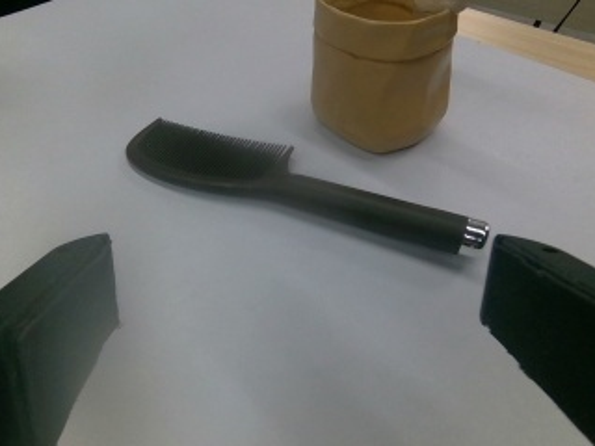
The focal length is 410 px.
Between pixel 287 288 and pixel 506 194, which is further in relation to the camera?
pixel 506 194

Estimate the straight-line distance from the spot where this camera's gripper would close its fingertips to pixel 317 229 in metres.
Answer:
0.10

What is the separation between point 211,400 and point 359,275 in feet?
0.28

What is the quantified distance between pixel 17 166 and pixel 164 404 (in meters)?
0.20

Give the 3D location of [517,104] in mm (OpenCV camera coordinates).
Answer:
(146, -79, 281)

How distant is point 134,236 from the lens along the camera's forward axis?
21.2 cm

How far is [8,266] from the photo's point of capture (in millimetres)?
199

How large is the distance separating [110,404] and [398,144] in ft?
0.66

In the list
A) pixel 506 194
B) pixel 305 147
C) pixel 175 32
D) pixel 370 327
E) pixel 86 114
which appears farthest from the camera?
pixel 175 32

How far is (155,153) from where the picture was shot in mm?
248

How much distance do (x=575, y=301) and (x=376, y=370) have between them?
0.348 ft

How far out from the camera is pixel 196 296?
7.45 inches

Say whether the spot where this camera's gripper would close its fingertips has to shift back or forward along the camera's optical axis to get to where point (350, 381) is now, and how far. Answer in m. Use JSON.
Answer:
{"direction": "forward", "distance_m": 0.052}

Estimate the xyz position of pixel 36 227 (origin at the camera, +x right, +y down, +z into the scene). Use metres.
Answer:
(-0.149, 0.003, 0.217)

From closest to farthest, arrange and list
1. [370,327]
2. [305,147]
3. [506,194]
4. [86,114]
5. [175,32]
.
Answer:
[370,327]
[506,194]
[305,147]
[86,114]
[175,32]

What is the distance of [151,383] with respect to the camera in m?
0.16

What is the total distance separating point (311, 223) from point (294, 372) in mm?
80

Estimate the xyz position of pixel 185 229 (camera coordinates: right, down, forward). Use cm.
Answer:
(-6.1, 0.4, 21.5)

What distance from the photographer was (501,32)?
1.291 feet

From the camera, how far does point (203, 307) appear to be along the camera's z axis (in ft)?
0.61

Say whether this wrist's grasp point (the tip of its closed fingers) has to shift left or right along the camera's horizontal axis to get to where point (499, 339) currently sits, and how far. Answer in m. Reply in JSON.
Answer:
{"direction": "right", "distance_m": 0.046}

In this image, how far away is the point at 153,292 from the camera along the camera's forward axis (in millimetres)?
191

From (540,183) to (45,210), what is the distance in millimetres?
282

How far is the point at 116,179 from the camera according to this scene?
0.792ft

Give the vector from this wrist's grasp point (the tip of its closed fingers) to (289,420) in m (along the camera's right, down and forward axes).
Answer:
(-0.002, 0.070, 0.042)

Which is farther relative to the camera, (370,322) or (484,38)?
(484,38)
